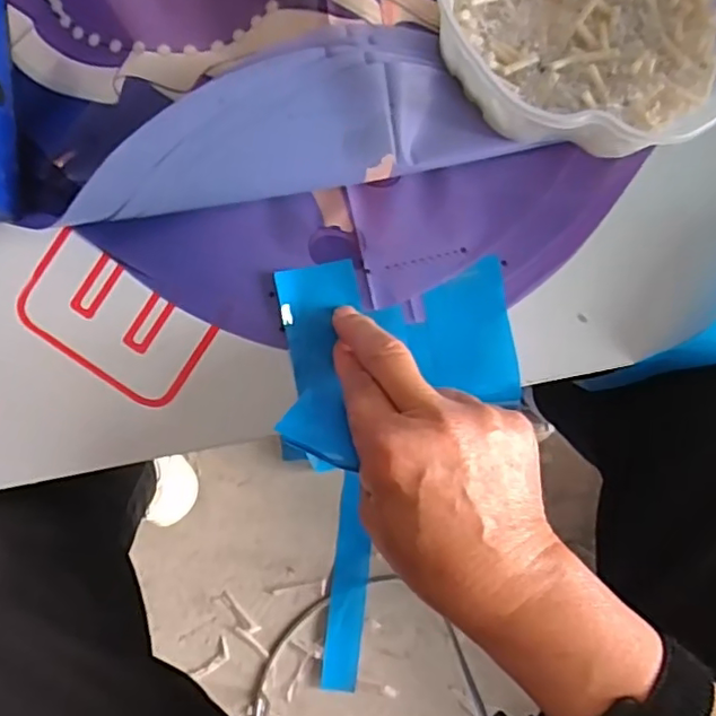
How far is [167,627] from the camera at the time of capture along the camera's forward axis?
78.2 centimetres

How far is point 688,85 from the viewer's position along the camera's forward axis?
0.32 metres

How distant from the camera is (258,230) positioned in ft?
1.07

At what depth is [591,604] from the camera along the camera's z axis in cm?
25.6

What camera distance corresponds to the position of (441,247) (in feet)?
1.09

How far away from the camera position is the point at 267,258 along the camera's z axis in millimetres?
328

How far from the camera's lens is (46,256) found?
0.33 meters

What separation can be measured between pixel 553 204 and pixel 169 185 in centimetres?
19.2

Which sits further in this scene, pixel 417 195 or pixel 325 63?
pixel 417 195

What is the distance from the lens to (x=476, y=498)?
0.860ft

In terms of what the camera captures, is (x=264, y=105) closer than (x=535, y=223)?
Yes

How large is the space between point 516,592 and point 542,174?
0.21m

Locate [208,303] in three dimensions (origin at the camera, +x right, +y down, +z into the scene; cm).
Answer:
(-7.6, -2.8, 32.9)

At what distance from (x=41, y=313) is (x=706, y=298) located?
334mm

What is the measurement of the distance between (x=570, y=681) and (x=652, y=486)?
136 millimetres

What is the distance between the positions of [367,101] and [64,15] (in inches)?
6.30

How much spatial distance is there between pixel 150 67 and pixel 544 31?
194mm

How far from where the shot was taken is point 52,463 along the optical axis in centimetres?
32.7

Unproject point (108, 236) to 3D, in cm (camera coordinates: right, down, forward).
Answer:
(-12.4, -6.1, 32.6)

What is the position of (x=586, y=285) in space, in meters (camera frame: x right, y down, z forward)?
(0.118, -0.038, 0.336)

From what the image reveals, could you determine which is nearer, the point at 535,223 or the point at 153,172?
the point at 153,172
